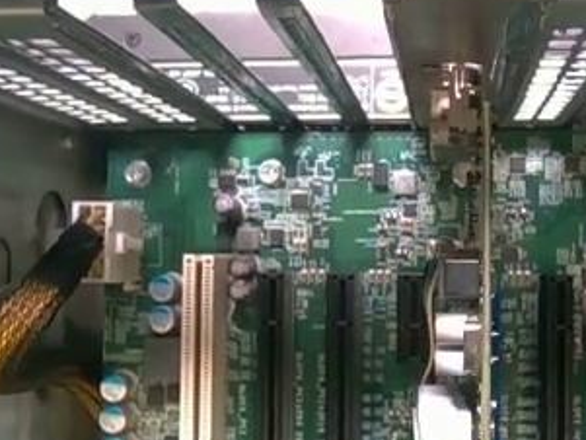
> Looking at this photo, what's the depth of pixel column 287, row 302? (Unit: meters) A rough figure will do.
0.23 m from the camera.
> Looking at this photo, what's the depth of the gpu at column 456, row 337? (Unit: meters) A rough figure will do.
0.15 m from the camera.
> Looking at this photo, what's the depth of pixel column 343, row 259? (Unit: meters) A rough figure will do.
0.23 m from the camera.
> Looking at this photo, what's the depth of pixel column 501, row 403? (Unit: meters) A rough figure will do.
0.21 m from the camera.
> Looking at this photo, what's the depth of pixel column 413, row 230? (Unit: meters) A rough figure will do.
0.22 m from the camera.
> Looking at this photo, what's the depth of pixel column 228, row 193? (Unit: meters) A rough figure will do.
0.24 m from the camera.
